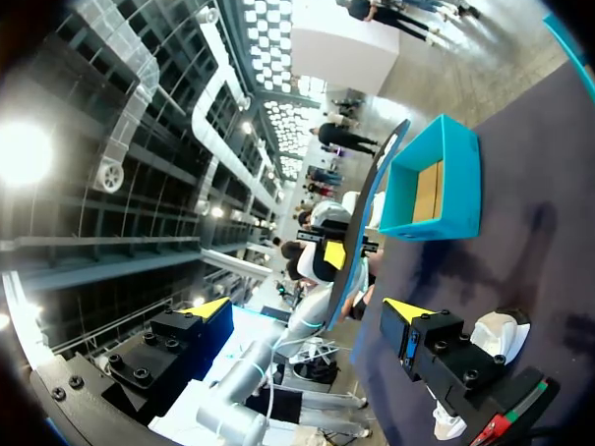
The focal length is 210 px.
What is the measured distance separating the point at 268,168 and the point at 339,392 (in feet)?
24.921

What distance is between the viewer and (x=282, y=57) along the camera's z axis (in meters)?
5.152

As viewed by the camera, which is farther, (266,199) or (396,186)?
(266,199)

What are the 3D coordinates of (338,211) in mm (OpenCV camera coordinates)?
(85, -24, 424)

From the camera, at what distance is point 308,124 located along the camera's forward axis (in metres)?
7.406

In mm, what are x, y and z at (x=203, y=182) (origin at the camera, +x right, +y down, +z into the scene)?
(-3160, -1365, 6335)

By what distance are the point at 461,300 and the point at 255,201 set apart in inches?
320.62

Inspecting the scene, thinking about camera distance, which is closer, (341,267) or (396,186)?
(341,267)

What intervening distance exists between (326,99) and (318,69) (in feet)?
6.321

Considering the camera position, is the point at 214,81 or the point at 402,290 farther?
the point at 214,81

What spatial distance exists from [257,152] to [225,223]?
10.219 ft

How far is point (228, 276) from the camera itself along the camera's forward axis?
743.9 cm

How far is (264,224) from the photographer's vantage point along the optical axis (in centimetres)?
805.4

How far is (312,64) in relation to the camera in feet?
15.385

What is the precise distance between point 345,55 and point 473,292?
19.532ft

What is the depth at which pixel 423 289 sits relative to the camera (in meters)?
0.532

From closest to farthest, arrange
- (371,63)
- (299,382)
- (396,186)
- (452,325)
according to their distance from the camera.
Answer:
(452,325)
(396,186)
(299,382)
(371,63)

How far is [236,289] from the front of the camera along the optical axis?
733.2 centimetres

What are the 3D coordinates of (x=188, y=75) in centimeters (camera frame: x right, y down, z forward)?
(-307.3, -408.3, 404.4)

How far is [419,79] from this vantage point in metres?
2.341

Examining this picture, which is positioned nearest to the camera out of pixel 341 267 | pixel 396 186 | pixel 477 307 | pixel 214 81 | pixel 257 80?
pixel 341 267

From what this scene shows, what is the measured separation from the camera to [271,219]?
8.061 meters

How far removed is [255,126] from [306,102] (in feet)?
7.599
